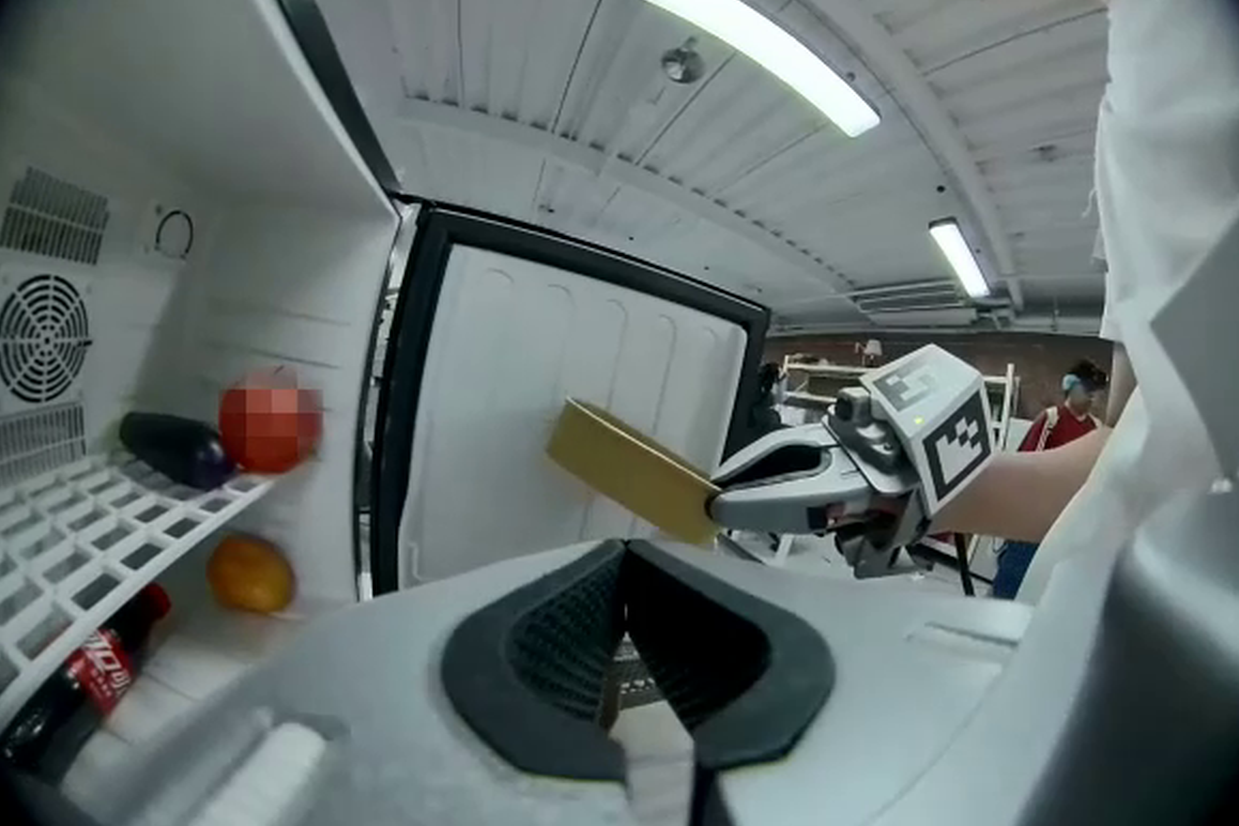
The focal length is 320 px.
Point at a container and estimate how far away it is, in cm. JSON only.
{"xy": [630, 471], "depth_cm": 21.8}
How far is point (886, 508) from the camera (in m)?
0.168
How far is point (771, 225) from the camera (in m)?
2.873
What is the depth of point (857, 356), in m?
3.728
